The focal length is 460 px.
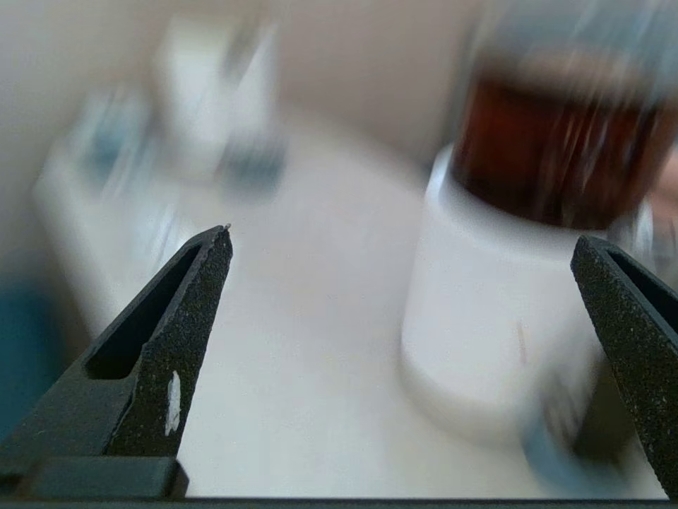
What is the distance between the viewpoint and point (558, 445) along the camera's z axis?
43.6cm

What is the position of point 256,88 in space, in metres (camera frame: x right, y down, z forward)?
(-0.166, -0.334, 0.940)

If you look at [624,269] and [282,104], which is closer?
[624,269]

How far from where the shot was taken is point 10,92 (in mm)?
976

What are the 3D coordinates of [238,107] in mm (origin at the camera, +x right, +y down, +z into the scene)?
(-202, -296, 943)

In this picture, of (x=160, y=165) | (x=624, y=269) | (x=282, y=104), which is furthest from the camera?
(x=282, y=104)

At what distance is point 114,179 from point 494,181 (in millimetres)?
834

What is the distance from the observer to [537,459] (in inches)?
18.14

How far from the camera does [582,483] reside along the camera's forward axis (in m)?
0.409

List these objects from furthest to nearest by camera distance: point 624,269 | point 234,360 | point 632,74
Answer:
point 234,360
point 632,74
point 624,269

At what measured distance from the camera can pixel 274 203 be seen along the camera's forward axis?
3.122ft

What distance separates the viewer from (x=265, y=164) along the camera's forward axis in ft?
3.339

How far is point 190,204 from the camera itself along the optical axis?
0.940m

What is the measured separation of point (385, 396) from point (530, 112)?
35.2cm

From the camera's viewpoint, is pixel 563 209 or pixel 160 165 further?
pixel 160 165

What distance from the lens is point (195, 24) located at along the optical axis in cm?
109.2

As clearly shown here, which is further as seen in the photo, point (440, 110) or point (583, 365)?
point (440, 110)

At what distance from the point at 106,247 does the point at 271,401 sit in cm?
44.9

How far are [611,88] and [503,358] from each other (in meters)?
0.250

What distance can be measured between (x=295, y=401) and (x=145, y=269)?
0.343 meters

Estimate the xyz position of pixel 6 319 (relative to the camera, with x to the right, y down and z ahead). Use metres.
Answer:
(-0.738, 0.145, 1.049)

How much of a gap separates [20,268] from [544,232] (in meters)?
1.206

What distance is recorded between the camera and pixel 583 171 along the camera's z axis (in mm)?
355
